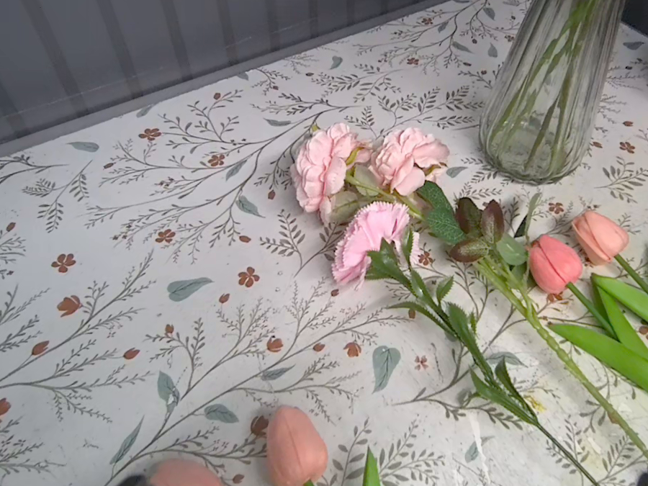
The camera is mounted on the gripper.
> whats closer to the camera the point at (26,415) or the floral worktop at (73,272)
the point at (26,415)
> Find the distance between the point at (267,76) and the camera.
54.6cm
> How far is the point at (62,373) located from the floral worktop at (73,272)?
7.8cm
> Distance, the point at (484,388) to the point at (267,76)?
39.5cm
